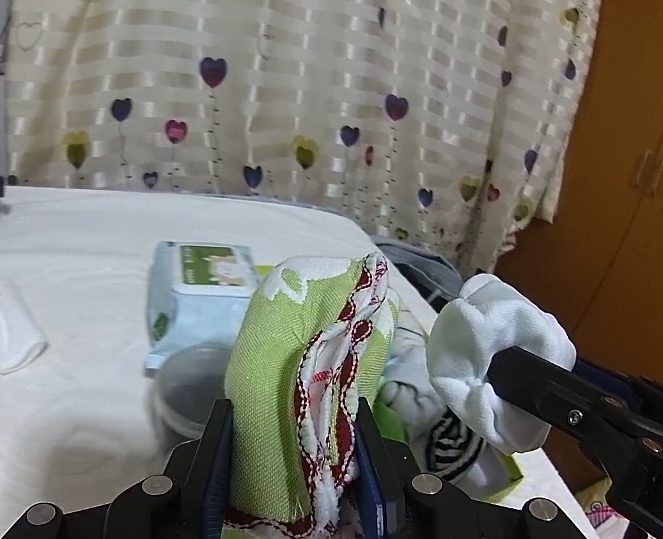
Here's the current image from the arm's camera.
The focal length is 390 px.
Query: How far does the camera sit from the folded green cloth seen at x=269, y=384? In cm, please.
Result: 10.6
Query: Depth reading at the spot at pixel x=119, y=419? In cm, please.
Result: 22.8
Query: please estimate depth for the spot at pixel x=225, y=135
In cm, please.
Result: 74.8
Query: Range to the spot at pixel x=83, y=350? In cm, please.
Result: 26.9
